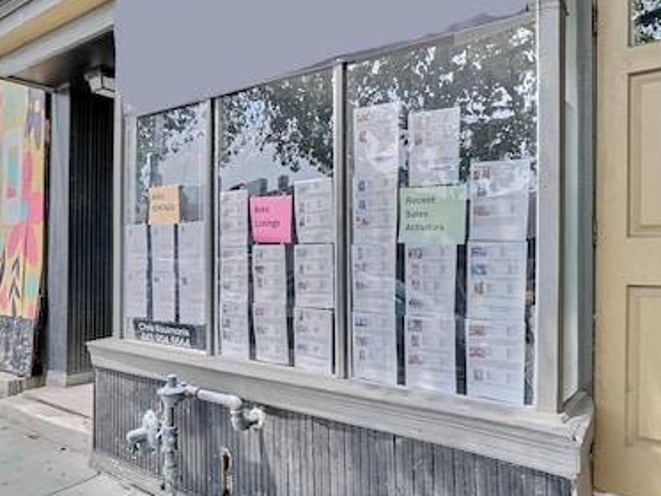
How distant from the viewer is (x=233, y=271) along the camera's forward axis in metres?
2.73

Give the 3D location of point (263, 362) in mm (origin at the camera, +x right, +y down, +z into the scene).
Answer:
(-326, 575, 2562)

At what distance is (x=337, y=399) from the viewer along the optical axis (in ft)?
6.91

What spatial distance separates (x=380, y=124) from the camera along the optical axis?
7.09 feet

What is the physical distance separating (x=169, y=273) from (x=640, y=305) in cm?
245

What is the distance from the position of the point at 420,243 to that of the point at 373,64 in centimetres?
81

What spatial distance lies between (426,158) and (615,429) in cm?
129

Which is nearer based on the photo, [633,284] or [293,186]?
[633,284]

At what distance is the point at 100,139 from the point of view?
4.98 meters

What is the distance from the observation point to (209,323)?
281 centimetres

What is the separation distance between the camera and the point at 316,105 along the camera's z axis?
7.91 feet

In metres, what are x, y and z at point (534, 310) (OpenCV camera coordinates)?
(0.73, 0.22, 1.74)

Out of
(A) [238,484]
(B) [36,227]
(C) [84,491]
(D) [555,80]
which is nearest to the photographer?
(D) [555,80]

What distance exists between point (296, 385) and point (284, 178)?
0.99 meters

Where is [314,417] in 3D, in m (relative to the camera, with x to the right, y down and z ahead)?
(-0.06, 0.74, 2.21)

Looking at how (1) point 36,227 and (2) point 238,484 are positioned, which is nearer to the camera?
(2) point 238,484

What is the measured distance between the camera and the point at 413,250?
2.05m

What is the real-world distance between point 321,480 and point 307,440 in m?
0.18

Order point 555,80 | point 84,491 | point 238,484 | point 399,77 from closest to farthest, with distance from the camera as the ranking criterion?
point 555,80 → point 399,77 → point 238,484 → point 84,491

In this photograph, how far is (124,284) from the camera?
334 centimetres

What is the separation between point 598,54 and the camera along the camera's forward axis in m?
1.92

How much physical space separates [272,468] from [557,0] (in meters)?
2.24
